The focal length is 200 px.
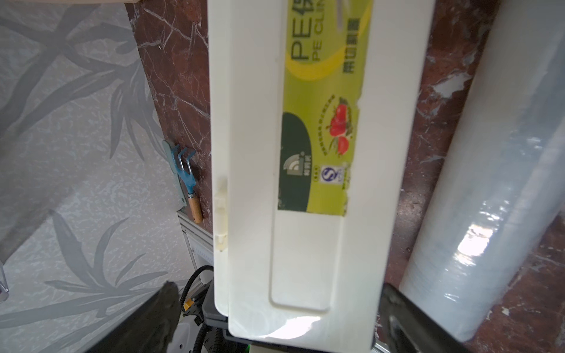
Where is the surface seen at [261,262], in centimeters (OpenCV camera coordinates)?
(-0.6, 3.7, 9.2)

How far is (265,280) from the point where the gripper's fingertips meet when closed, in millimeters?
11

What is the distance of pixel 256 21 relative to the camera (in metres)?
0.069

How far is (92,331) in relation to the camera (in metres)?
0.536

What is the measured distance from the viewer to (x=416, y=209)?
20.6 centimetres

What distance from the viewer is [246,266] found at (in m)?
0.094

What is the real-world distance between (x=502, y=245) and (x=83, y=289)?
30.34 inches

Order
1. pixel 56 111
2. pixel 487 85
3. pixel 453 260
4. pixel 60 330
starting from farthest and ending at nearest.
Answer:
pixel 60 330 > pixel 56 111 > pixel 453 260 > pixel 487 85

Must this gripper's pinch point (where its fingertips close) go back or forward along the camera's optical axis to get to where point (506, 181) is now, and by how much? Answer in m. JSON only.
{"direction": "forward", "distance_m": 0.024}

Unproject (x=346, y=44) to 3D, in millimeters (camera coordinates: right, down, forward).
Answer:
(24, -42, 67)

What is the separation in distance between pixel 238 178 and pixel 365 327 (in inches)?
3.44

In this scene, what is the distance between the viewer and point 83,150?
0.448 m

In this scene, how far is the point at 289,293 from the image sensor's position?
9.4 cm

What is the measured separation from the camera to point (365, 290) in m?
0.088

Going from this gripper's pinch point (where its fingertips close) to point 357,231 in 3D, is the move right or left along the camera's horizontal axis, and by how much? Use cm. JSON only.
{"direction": "right", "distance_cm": 2.9}

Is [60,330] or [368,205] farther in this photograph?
[60,330]

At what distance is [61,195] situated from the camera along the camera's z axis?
435 millimetres

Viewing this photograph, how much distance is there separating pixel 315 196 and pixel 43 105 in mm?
580

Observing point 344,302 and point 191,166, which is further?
point 191,166

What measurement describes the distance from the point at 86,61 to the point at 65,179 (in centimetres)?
24.1

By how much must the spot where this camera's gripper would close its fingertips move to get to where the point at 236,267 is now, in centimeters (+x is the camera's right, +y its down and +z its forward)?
(-2.4, -1.1, 0.1)

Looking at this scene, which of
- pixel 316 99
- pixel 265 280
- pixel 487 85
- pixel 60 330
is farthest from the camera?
pixel 60 330

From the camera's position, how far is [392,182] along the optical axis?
0.075 metres

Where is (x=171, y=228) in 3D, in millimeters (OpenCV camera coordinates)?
(-340, 155, 650)

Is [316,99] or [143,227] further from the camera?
[143,227]

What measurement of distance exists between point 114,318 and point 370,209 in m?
0.797

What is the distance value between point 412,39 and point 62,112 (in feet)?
1.974
